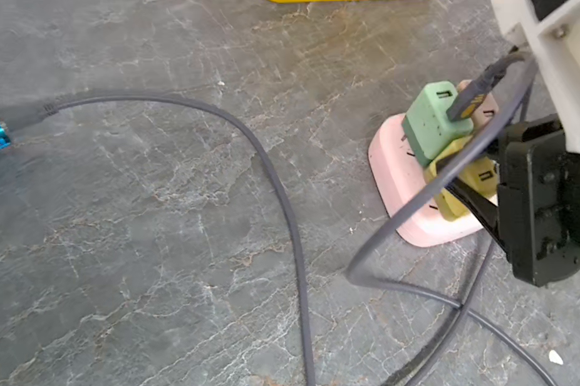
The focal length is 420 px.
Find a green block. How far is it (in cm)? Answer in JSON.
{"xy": [429, 130], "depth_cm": 28.2}
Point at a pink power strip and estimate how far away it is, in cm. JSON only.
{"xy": [391, 156], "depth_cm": 31.8}
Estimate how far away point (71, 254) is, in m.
0.244
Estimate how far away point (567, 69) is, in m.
0.185
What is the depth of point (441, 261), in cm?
32.5
